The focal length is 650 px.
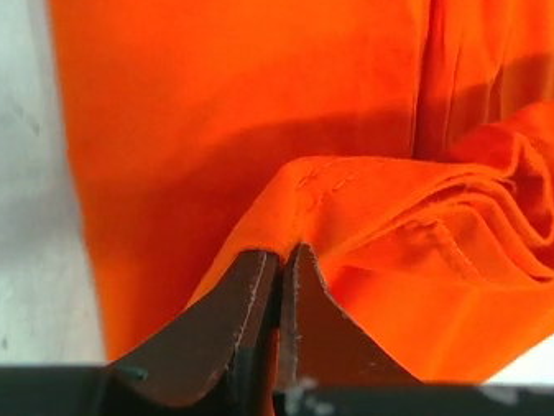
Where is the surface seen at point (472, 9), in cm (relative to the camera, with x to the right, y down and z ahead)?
(6.6, -6.7, 21.3)

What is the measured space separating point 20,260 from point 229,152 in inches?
2.45

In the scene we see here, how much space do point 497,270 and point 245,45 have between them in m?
0.093

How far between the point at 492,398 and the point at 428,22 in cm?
19.4

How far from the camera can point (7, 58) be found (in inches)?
5.73

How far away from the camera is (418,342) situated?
0.222m

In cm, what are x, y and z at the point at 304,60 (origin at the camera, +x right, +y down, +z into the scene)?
(0.8, -4.4, 19.0)

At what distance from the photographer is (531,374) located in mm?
355

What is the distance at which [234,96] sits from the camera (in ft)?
0.593

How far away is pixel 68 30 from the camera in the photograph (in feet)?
0.491

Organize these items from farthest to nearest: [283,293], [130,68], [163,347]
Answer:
1. [130,68]
2. [283,293]
3. [163,347]

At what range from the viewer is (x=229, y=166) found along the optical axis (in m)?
0.188

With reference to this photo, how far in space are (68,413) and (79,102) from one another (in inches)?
5.32

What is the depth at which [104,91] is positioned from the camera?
0.524ft

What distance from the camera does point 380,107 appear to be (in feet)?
0.685

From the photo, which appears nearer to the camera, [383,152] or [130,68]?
[130,68]

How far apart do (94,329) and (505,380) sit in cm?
23.5

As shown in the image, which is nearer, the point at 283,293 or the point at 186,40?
the point at 283,293

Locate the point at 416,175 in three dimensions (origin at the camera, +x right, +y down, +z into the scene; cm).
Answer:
(3.5, -0.8, 16.0)

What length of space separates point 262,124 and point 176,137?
1.08 inches

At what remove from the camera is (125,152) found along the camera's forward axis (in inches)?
6.64

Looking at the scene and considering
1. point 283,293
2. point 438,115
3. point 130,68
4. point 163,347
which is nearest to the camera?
point 163,347
